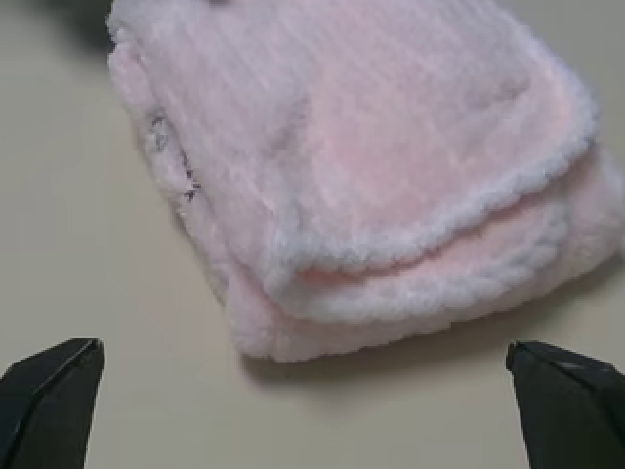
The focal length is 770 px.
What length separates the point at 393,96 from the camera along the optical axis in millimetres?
230

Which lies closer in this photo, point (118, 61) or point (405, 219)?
point (405, 219)

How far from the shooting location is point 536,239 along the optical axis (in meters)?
0.212

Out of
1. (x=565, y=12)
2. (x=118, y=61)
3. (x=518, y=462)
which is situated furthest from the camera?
(x=565, y=12)

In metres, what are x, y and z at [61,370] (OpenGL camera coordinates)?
(-0.035, -0.019, -0.104)

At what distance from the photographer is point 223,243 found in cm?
21.5

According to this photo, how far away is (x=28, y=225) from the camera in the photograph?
0.764 ft

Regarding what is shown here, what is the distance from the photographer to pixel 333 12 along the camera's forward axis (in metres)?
0.260

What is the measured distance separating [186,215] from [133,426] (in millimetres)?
73

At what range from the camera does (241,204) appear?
0.672 ft

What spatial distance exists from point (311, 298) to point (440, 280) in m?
0.034

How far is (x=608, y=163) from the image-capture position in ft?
0.773

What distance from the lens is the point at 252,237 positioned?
0.200 meters

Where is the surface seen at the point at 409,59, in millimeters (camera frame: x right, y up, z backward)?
(28, 52, -240)

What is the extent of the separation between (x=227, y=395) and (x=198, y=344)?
0.061 ft

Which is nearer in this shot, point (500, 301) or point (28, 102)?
point (500, 301)

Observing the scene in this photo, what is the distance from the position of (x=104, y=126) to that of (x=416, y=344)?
13.9cm

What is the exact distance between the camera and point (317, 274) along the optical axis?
0.645ft

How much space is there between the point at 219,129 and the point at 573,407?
14.2cm

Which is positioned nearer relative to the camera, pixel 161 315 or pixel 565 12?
pixel 161 315

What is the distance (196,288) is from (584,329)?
113 mm

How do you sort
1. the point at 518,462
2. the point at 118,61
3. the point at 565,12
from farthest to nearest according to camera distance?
the point at 565,12 → the point at 118,61 → the point at 518,462

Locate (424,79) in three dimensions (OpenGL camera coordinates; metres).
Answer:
(0.032, 0.045, -0.234)
